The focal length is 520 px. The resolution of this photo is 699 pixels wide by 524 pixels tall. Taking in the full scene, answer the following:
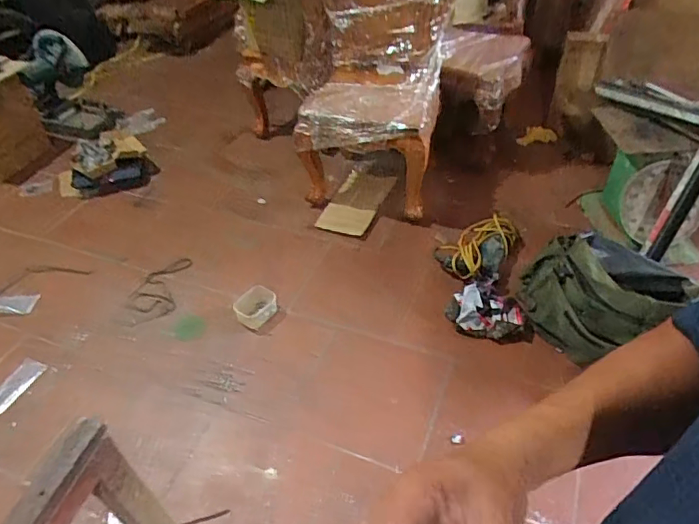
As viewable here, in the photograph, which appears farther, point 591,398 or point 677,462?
point 591,398

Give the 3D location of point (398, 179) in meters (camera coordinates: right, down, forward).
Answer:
(0.226, -0.381, 2.370)

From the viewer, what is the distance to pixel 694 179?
1709 millimetres

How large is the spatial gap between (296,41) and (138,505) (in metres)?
1.84

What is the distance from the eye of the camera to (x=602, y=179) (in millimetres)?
2486

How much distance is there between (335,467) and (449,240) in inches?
37.54

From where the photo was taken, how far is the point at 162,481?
1.40 metres

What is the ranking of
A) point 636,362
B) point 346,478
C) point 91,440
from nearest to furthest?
point 636,362, point 91,440, point 346,478

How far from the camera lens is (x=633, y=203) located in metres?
1.94

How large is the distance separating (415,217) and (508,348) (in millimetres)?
730

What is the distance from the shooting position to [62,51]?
2.37 meters

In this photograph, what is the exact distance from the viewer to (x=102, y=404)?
1.59 metres

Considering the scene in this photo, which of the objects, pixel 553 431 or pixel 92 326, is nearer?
pixel 553 431

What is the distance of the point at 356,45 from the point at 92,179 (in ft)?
4.08

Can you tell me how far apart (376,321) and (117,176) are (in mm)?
1291

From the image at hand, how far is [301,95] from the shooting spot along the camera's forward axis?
2139 millimetres

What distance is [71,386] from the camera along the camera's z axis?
5.203ft

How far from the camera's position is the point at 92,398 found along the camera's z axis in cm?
158.8

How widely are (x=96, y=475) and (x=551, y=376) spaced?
1.39m

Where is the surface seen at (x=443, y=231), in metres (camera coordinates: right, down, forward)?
(0.362, -0.116, 1.976)

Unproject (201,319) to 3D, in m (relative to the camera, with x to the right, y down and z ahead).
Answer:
(-0.497, 0.194, 1.739)

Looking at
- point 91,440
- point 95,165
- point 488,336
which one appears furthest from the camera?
point 95,165
